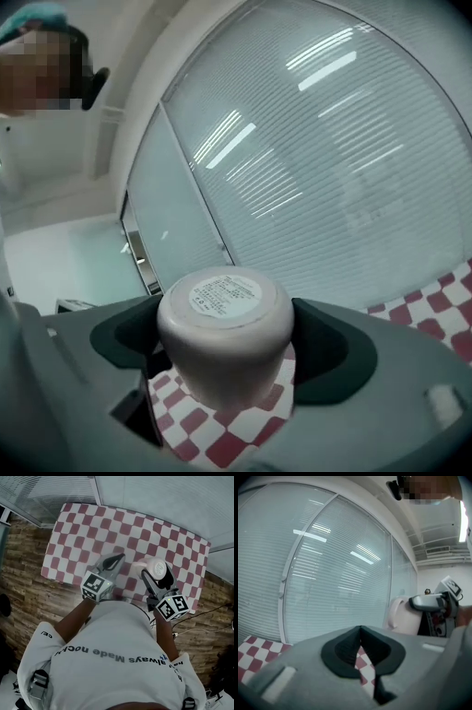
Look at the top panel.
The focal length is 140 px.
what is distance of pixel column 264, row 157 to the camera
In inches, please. Approximately 18.8 in.
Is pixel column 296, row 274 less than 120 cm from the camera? Yep.
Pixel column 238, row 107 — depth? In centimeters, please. Approximately 47.2 cm.
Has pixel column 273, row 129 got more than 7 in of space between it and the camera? Yep.
